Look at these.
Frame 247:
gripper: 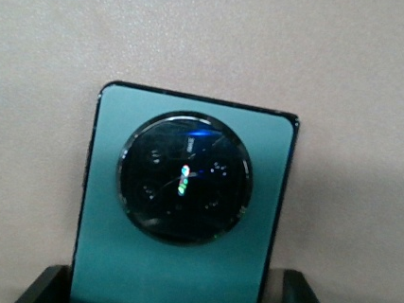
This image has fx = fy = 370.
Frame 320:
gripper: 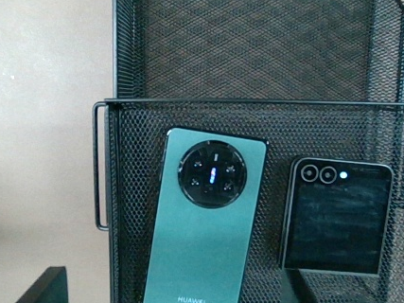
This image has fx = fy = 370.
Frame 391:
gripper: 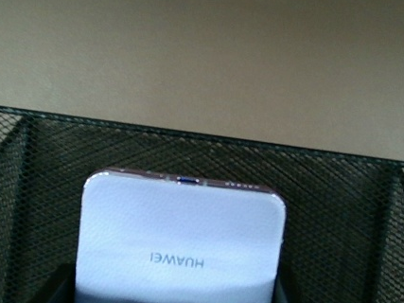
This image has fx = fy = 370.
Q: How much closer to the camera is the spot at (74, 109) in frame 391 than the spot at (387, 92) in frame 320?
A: 0.124 m
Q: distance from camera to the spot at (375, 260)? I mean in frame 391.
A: 0.240 m
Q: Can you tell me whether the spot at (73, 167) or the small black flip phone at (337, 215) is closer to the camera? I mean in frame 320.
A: the small black flip phone at (337, 215)
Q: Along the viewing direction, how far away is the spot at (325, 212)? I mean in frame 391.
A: 0.239 m
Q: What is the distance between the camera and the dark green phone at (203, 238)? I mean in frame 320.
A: 0.259 m
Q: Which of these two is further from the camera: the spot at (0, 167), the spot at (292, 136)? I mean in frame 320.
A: the spot at (0, 167)
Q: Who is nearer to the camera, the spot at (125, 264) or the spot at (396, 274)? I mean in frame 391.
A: the spot at (125, 264)
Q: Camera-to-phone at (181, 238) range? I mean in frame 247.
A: 0.126 m
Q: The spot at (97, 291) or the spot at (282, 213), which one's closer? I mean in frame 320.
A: the spot at (282, 213)
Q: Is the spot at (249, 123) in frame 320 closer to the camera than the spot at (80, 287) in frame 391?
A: no
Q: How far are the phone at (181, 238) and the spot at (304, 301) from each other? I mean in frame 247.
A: 0.046 m
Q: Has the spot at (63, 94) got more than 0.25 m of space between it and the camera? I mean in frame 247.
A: no
